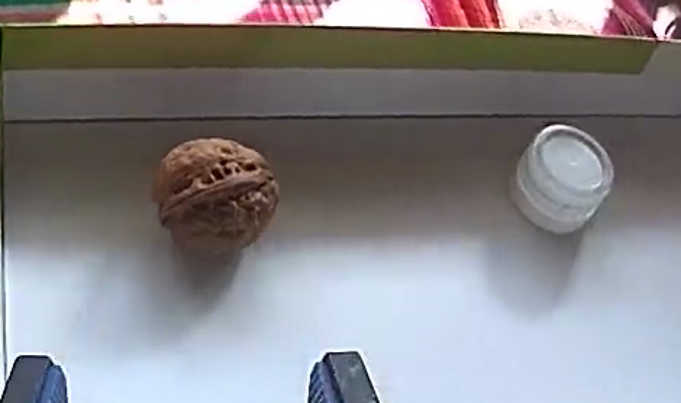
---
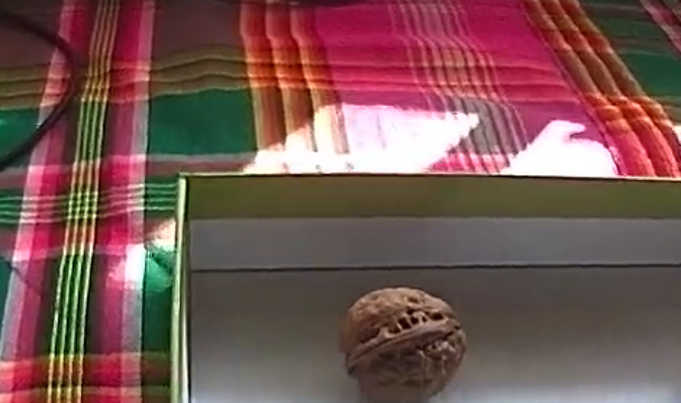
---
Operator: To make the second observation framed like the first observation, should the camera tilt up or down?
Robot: down
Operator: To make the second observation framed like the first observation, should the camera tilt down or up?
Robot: down
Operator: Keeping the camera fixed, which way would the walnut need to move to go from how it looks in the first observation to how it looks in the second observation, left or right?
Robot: right
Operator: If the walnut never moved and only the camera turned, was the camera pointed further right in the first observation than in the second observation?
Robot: yes
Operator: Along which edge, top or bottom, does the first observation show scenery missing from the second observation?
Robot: bottom
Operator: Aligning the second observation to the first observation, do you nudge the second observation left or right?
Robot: left
